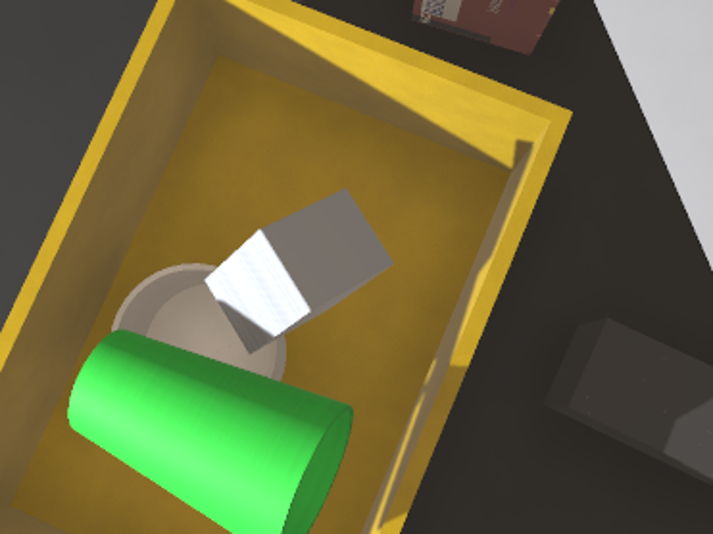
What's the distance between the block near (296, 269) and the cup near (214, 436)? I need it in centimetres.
Roughly 8 cm in a straight line.
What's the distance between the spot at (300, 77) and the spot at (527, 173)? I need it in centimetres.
Roughly 16 cm in a straight line.
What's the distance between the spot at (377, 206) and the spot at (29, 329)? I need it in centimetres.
Roughly 21 cm in a straight line.
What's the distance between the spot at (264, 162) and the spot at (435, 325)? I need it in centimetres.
Roughly 14 cm in a straight line.
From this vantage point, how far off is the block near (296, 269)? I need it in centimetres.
Somewhere near 44 cm.
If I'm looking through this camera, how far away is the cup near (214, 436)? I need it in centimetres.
About 42 cm from the camera.
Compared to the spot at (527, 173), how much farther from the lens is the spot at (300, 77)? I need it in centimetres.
It's 10 cm deeper.
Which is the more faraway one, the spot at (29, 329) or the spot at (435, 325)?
The spot at (435, 325) is farther.
